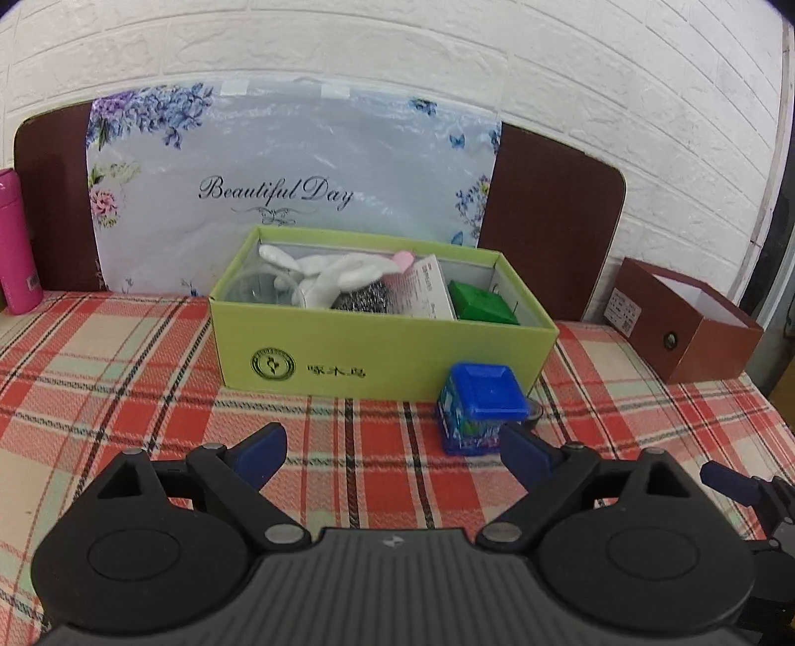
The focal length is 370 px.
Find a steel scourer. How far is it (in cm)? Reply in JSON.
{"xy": [363, 298], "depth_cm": 29.5}
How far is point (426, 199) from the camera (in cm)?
39.1
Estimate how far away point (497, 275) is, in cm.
40.9
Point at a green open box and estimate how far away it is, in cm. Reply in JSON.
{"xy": [383, 358], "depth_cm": 28.4}
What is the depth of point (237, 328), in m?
0.26
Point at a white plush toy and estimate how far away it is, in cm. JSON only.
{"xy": [328, 276], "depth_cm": 30.0}
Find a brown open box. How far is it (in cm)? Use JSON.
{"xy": [686, 328], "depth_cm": 36.5}
